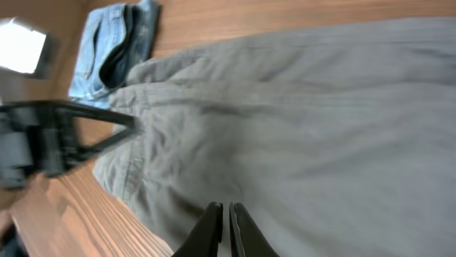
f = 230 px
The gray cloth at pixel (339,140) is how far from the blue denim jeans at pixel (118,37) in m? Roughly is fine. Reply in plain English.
~0.41 meters
